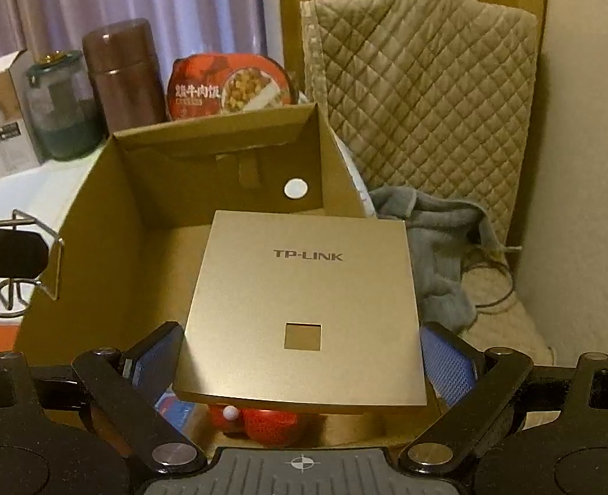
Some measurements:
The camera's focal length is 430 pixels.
**Nearer to camera: the spot at pixel x=129, y=46, or the spot at pixel x=355, y=288? Answer in JSON.**
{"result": "spot at pixel x=355, y=288"}

**What distance separates the spot at pixel x=437, y=41 from the camera? I need it in cm. Answer in JSON.**
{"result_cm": 63.8}

**Which has the lower depth value, the spot at pixel x=376, y=274 or the spot at pixel x=34, y=313? Answer in JSON.**
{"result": "spot at pixel x=376, y=274"}

**From the viewpoint of this shot, is the spot at pixel x=265, y=65 under 100 cm away? Answer in JSON.**
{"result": true}

**The spot at pixel x=524, y=189 — depth? I need it in cm. Answer in JSON.**
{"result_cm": 89.1}

**Distance of the spot at pixel x=376, y=274 relative to the spot at pixel x=437, y=41? I need it in cm. Answer in JSON.**
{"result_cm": 61.9}

